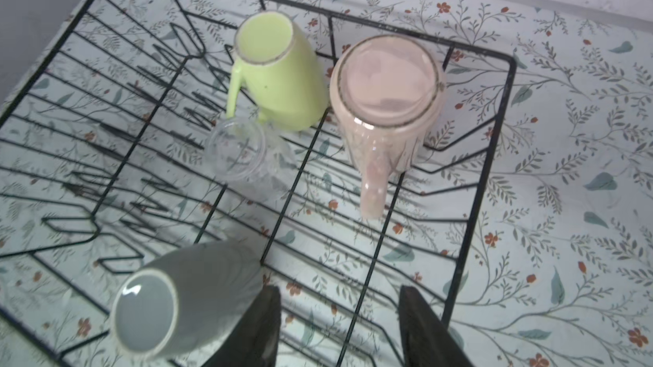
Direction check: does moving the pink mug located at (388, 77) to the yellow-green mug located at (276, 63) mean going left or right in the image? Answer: left
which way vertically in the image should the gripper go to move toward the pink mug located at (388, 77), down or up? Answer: up
